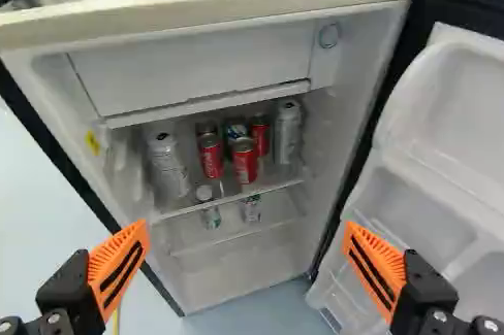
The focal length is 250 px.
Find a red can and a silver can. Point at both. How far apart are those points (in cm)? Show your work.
Red can: at (244, 154), depth ≈ 53.5 cm
Silver can: at (288, 112), depth ≈ 53.8 cm
Difference across the image ≈ 13.3 cm
Depth difference = 53.8 - 53.5 = 0.3 cm
Distance = sqrt(difference across the image^2 + depth difference^2) = sqrt(13.3^2 + 0.3^2) = 13.3 cm
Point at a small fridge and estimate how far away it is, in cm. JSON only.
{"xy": [426, 87], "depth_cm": 27.6}
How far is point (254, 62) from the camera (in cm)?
36.7
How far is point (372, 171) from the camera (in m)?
0.349
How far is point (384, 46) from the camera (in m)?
0.318
